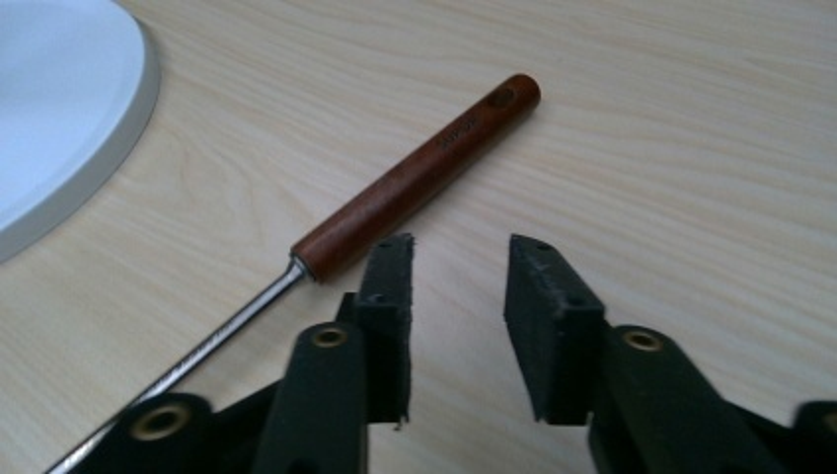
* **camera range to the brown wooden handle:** 156 millimetres.
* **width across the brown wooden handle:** 17 millimetres.
